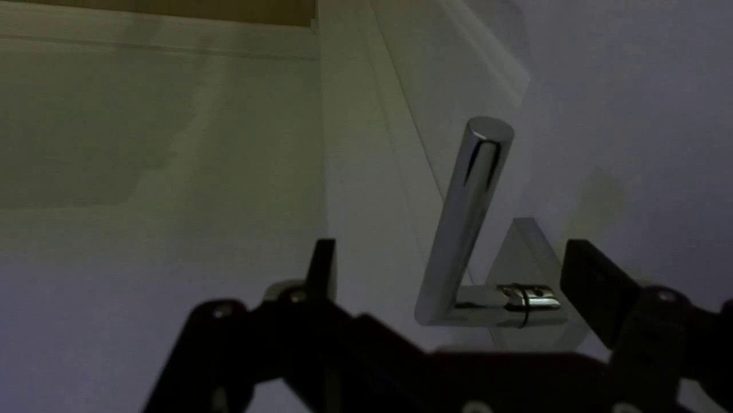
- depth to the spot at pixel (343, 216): 367 mm.
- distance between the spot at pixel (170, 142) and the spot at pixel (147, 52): 344 mm.
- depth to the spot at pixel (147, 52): 849 mm.
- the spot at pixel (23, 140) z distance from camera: 589 mm.
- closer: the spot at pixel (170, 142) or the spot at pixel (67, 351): The spot at pixel (67, 351).
